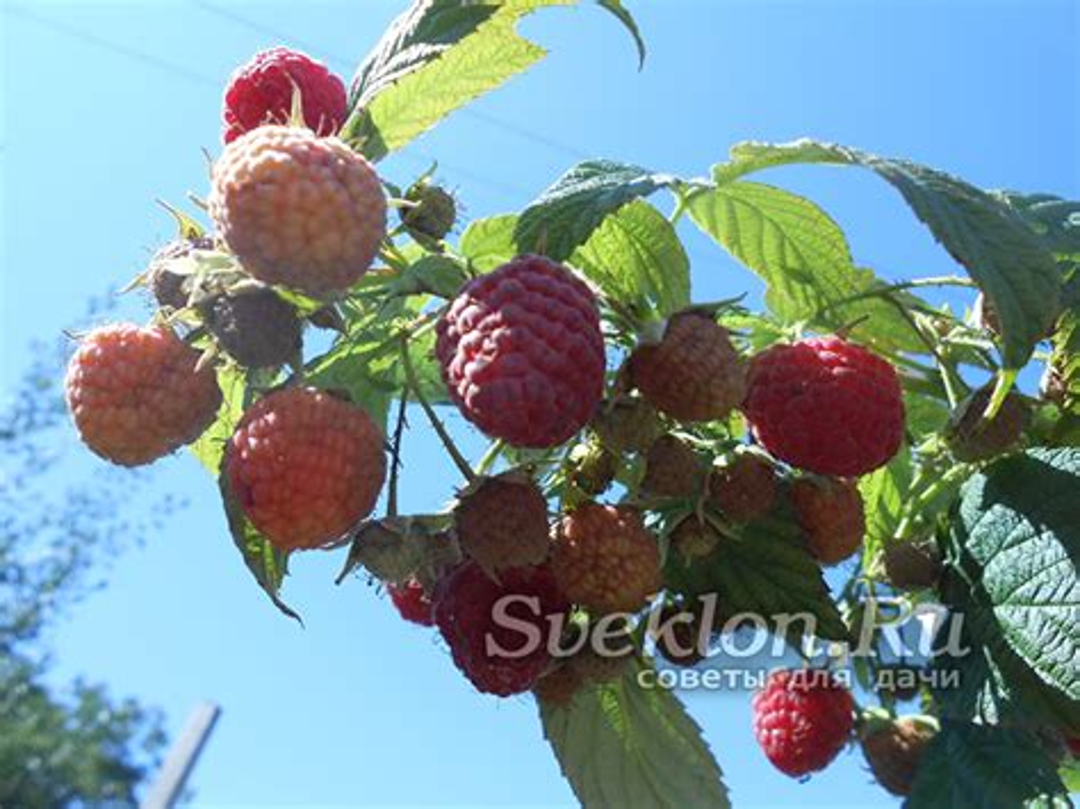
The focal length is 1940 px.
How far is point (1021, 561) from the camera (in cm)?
27.4
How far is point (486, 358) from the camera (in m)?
0.234
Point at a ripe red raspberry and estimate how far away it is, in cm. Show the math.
Position in the image: (525, 352)
Edge pixels: (513, 260), (538, 447)
Span in the image = √((538 - 513)² + (447 - 260)²) = 189 px
Physical span ≈ 2.3 cm
Depth = focal length × physical span / span in the image = 1940 × 2.3 / 189 = 23.6 cm
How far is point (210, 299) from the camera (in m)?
0.246
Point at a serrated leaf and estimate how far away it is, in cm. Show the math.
Position in the image: (955, 229)
Edge pixels: (737, 146), (1056, 297)
Span in the image = √((1056 - 737)² + (297 - 146)²) = 353 px
Physical span ≈ 4.4 cm
Depth = focal length × physical span / span in the image = 1940 × 4.4 / 353 = 24.2 cm
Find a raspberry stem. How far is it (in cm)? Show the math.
Position in the image: (434, 415)
Edge pixels: (402, 333), (470, 481)
Span in the image = √((470 - 402)² + (481 - 333)²) = 163 px
Physical span ≈ 2.2 cm
Depth = focal length × physical span / span in the image = 1940 × 2.2 / 163 = 26.2 cm
